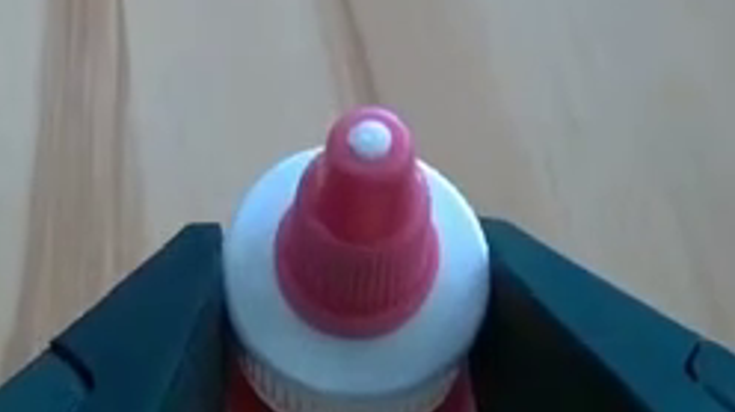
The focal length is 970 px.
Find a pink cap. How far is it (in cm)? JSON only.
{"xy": [354, 229], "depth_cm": 8.4}
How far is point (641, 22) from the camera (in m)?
0.23
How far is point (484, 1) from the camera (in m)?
0.24
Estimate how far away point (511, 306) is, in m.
0.09
